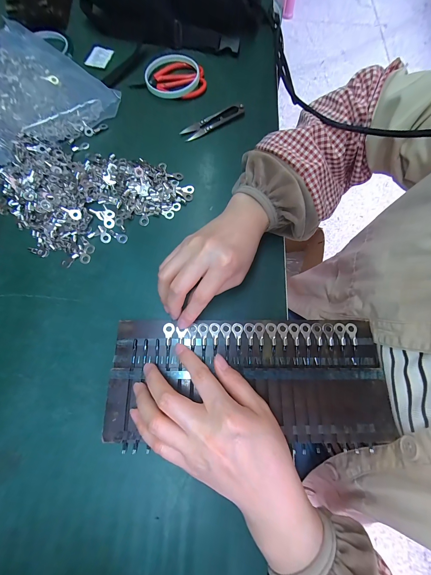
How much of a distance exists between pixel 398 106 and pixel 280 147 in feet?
0.36

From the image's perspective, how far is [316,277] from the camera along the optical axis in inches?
16.81

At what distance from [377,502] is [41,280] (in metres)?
0.40

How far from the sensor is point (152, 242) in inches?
11.80

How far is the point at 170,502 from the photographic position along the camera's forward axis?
21.7 cm

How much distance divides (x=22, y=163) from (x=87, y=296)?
20.6 cm

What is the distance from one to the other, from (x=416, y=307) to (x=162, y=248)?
0.26 m

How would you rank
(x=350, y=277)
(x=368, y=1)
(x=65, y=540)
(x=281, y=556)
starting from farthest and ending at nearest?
(x=368, y=1) → (x=350, y=277) → (x=65, y=540) → (x=281, y=556)

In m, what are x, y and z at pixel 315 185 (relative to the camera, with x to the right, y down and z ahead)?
(0.107, -0.109, 0.260)

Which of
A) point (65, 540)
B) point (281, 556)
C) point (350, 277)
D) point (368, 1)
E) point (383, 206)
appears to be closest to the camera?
point (281, 556)

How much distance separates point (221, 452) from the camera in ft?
0.60

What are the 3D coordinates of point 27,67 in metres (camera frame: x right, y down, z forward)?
(-0.281, -0.328, 0.363)

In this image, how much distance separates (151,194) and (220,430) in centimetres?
27.3

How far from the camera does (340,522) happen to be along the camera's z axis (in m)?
0.20

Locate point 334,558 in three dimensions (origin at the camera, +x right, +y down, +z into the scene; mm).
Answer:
(84, 192, 172)

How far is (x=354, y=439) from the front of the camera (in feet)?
0.74

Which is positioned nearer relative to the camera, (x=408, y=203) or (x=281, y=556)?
(x=281, y=556)

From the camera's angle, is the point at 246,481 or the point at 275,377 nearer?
the point at 246,481

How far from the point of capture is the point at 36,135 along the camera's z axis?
33.4 centimetres

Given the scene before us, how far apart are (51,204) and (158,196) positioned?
12.8 centimetres

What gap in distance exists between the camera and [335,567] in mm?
169

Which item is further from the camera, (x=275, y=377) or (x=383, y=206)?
(x=383, y=206)

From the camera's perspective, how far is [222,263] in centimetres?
21.7
